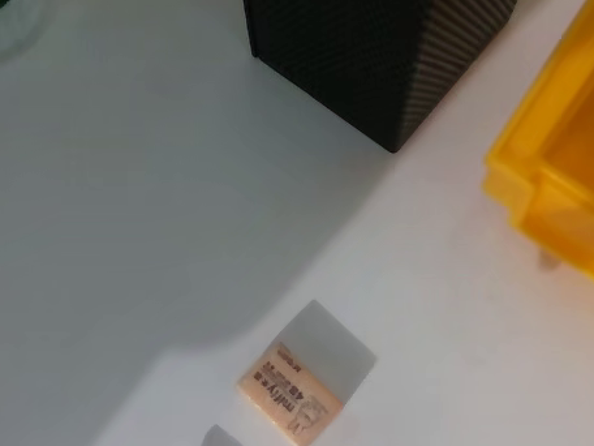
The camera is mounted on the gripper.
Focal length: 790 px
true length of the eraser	0.031 metres
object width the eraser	0.020 metres
